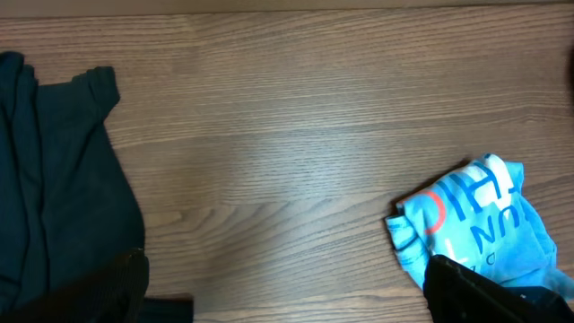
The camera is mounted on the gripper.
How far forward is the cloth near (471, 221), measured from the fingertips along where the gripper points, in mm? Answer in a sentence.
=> The axial distance from the jaws to the cloth near (471, 221) is 201 millimetres.
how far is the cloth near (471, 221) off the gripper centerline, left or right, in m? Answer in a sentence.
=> The lateral move that lines the hand up with the cloth near (471, 221) is 0.213 metres right.
